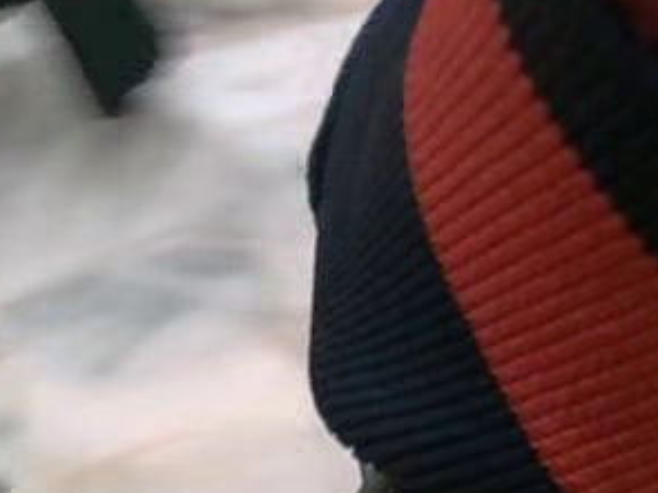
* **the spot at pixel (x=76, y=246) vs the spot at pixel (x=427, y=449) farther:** the spot at pixel (x=76, y=246)
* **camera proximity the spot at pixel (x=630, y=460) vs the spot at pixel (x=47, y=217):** the spot at pixel (x=630, y=460)
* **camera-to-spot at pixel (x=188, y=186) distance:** 92 centimetres
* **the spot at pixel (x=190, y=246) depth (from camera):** 89 centimetres
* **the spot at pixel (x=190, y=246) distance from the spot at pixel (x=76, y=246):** 12 centimetres
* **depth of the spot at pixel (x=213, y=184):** 92 centimetres
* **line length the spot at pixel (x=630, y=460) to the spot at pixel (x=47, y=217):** 94 centimetres
